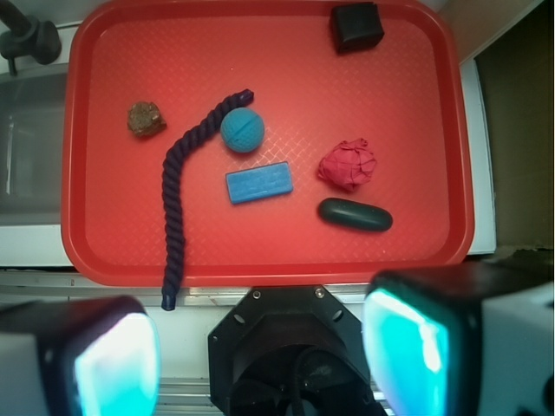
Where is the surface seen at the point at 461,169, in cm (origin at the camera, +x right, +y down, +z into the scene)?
(20.1, -4.3, 27.9)

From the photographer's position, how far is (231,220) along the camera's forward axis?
283 millimetres

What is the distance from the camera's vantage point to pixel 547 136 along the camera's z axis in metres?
0.25

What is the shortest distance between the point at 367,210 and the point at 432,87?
157mm

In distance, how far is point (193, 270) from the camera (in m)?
0.27

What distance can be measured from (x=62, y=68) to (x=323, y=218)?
0.32 m

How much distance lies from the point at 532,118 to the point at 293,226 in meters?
0.27

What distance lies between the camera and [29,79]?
0.29 metres

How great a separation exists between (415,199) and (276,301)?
0.572 feet

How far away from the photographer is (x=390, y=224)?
27.8 centimetres

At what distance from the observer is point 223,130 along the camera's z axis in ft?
0.85

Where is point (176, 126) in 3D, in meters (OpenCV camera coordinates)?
(-0.088, -0.086, 0.288)

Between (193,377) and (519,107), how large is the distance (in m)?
0.43

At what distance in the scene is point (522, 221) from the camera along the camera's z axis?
0.28m

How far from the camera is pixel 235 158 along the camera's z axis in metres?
0.29

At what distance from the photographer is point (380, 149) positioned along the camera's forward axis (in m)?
0.29

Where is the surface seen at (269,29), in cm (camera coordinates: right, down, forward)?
(0.6, -19.4, 29.6)

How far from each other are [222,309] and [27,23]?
0.36m
